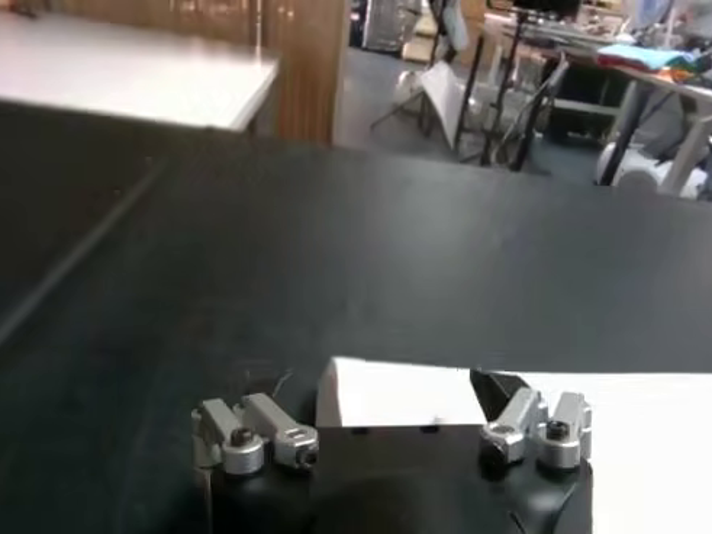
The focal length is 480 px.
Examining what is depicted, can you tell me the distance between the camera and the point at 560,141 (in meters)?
3.632

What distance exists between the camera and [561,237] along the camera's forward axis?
0.450m

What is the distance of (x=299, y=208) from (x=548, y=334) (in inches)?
9.11

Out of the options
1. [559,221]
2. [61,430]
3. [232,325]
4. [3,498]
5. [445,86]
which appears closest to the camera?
[3,498]

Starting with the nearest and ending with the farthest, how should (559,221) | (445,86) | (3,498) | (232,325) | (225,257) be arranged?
(3,498), (232,325), (225,257), (559,221), (445,86)

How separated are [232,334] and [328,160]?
0.962 feet

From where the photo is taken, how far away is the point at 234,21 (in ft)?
3.717

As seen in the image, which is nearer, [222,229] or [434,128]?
[222,229]

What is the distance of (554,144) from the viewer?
11.711 feet

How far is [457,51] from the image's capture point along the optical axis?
3.647 meters

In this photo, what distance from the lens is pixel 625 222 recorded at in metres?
0.499

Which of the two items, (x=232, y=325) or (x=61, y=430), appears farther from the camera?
(x=232, y=325)

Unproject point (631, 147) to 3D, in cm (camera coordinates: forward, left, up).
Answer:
(278.3, -164.0, 71.0)

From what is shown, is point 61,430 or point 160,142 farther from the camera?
point 160,142

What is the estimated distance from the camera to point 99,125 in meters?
0.521

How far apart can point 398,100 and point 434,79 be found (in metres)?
0.666

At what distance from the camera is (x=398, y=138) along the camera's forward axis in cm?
322.7

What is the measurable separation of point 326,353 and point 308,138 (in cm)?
86.5

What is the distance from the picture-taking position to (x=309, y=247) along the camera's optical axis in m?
0.376

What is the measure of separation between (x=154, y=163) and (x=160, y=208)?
0.090 meters

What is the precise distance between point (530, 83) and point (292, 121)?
323.6 centimetres

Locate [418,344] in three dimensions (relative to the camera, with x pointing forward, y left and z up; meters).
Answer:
(0.299, -0.039, -0.049)

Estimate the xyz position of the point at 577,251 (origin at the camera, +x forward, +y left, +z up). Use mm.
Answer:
(432, -204, 14)
